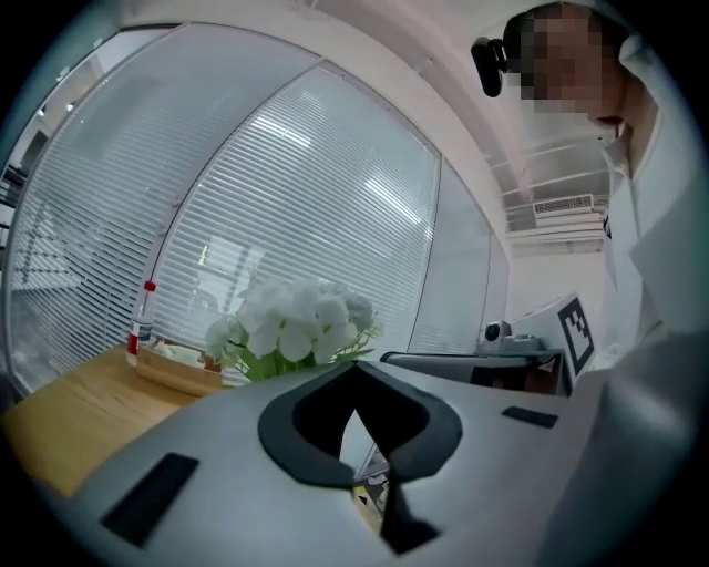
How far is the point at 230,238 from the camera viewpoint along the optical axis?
0.438m

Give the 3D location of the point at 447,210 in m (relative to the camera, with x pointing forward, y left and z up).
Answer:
(1.011, -0.637, 0.490)

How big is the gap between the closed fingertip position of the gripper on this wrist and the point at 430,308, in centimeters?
89.2

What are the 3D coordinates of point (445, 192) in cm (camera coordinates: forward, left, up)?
(101.8, -65.2, 64.2)

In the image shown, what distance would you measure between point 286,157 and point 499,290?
2418mm

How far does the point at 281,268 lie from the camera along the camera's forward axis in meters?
0.520

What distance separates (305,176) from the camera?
1.807 ft

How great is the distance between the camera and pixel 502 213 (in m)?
1.943

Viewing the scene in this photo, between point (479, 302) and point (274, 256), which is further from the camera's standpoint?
point (479, 302)

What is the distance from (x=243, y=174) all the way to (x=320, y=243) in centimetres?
36.3

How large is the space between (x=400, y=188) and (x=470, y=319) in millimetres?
1143

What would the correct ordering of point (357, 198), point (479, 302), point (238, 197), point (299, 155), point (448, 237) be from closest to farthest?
1. point (238, 197)
2. point (299, 155)
3. point (357, 198)
4. point (448, 237)
5. point (479, 302)

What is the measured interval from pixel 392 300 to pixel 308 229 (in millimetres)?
474

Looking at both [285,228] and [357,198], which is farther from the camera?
[357,198]

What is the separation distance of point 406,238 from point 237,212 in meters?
0.724

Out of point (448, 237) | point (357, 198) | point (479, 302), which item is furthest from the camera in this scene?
point (479, 302)

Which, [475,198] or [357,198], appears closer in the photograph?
[357,198]

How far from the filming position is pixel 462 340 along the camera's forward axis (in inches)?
44.74

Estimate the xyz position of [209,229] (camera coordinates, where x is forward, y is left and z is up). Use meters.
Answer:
(0.403, 0.436, 0.160)

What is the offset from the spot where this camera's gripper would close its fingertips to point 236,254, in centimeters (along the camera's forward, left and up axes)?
(33.8, 36.7, 14.0)

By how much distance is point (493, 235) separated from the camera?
159.2cm

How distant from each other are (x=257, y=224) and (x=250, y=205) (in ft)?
0.224

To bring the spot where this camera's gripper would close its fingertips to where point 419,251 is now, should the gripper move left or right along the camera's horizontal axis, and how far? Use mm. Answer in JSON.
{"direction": "right", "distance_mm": 342}

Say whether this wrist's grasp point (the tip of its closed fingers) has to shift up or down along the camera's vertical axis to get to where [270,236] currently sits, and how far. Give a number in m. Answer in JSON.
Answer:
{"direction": "up", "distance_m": 0.203}

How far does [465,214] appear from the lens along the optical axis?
1.178 m

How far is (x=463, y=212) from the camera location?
115.6 cm

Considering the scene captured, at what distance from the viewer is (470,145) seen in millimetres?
1451
